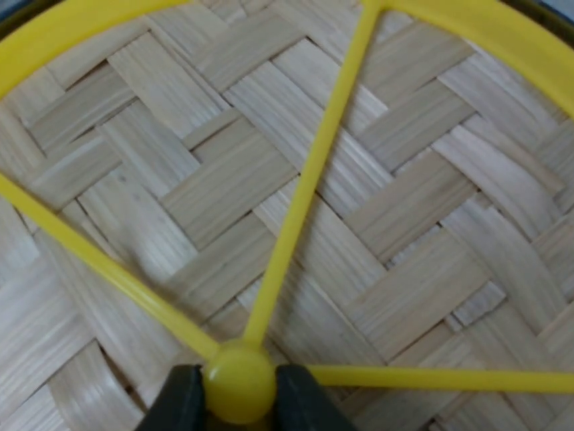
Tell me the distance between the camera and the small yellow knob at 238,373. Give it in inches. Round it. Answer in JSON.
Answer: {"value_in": 4}
